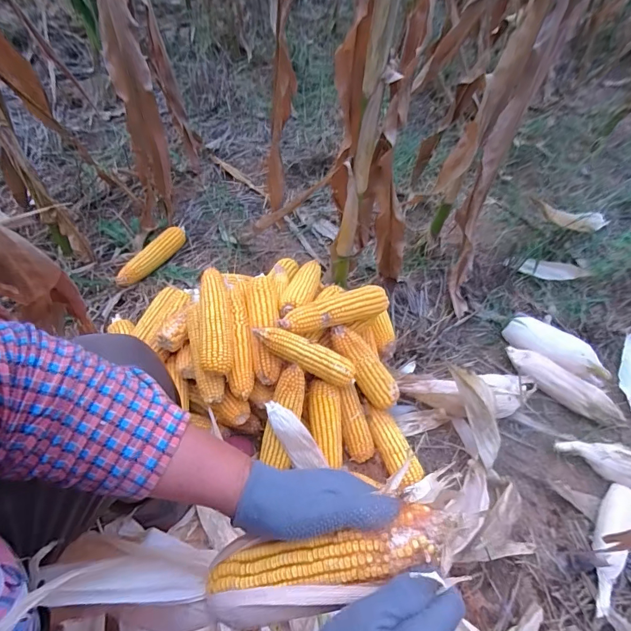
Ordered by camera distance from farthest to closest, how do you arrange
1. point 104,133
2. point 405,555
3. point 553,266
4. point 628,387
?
point 104,133, point 553,266, point 628,387, point 405,555

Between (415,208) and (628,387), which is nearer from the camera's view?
(628,387)

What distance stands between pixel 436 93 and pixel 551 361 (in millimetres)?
1161

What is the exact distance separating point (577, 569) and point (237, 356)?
27.57 inches

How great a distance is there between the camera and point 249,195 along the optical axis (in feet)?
4.031

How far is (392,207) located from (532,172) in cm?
98.1

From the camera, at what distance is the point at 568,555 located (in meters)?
0.703

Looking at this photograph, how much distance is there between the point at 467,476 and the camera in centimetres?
76.1

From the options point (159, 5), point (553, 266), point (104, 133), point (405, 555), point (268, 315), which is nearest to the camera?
point (405, 555)

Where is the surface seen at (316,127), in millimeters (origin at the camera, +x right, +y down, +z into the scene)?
(5, -723, 1508)

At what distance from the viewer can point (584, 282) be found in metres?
1.098

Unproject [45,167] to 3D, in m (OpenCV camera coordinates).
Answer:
(-0.852, -0.469, 1.243)

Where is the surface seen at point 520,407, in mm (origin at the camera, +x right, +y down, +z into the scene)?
(452, 203, 869)

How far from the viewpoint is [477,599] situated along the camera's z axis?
67.8cm

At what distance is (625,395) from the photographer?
0.908m

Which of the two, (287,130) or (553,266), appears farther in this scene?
(287,130)

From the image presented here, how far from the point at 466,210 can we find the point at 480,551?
0.700m

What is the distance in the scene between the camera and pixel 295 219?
1.166m

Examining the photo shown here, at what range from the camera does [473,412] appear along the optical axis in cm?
74.6

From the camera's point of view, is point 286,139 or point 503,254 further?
point 286,139

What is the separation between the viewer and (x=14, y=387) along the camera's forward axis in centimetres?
27.1

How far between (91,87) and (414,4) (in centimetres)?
142.0

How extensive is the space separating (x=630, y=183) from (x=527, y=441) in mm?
1089
